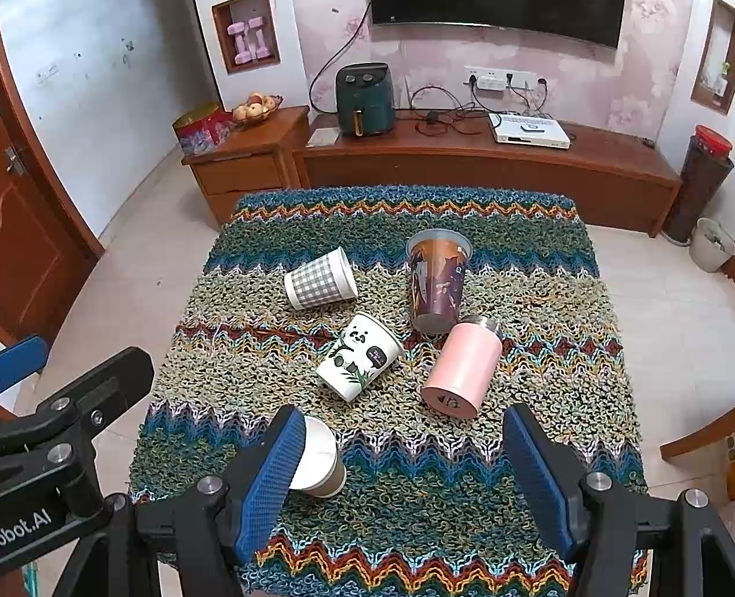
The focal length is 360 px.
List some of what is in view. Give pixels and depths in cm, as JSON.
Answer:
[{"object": "dark printed tumbler", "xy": [436, 279], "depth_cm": 42.3}, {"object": "panda cup", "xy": [359, 355], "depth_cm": 38.1}, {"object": "white paper cup", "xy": [316, 457], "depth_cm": 29.8}, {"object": "pink bottle", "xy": [463, 367], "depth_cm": 35.3}, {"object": "checked cup", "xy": [320, 278], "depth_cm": 45.7}, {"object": "knitted zigzag cloth", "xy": [459, 547], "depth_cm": 29.3}]

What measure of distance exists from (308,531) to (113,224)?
2407 mm

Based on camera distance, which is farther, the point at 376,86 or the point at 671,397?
the point at 376,86

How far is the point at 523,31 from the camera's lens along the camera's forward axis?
1.144m

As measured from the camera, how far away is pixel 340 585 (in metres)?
0.282

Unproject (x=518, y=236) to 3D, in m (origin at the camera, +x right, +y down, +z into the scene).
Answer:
(0.242, -0.104, 0.544)

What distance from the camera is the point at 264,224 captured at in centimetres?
64.2

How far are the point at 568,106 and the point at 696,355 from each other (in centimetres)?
129.2

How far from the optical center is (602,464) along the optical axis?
1.024 feet

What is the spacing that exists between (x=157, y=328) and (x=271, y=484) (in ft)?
5.255

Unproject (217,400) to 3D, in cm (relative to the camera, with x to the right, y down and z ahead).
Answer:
(-20.1, 13.1, 43.3)

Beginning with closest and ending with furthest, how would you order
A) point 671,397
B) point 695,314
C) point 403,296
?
point 403,296, point 671,397, point 695,314

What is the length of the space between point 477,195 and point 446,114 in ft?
3.678

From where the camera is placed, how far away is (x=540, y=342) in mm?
421

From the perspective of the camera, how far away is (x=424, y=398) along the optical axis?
0.382 metres

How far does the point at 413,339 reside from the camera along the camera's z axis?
449 mm

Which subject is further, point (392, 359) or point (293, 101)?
point (293, 101)

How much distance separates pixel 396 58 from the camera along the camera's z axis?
137.9 cm
